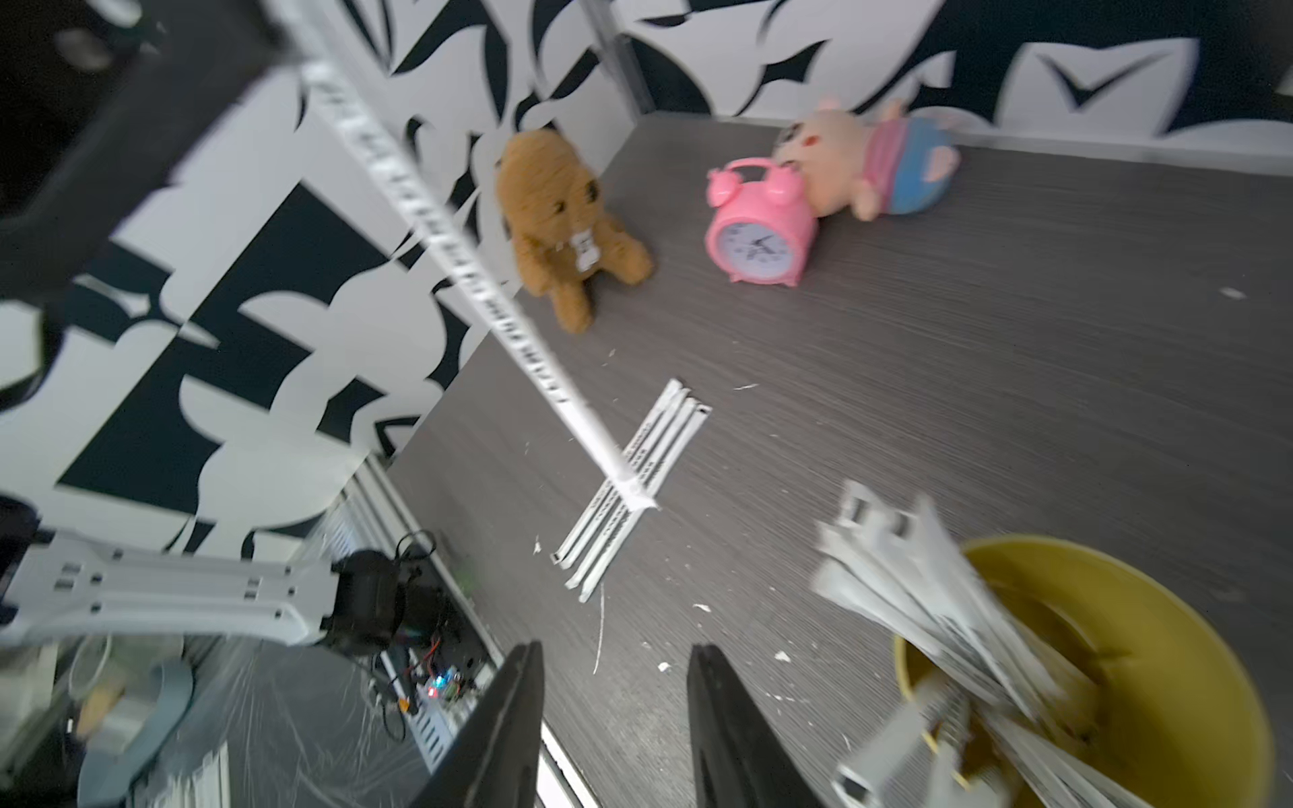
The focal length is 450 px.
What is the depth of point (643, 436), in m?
0.517
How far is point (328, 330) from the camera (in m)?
0.637
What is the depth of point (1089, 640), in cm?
25.0
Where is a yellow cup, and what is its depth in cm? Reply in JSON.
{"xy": [1093, 593], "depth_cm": 22.5}
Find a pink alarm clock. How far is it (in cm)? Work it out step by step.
Position in the image: (761, 233)
Edge pixels: (713, 220), (816, 223)
Size in pixels = √((816 - 713)² + (223 - 220)²) = 103 px
Physical size ≈ 10.1 cm
Depth = focal length · physical size / size in pixels = 450 · 10.1 / 103 = 44.1 cm
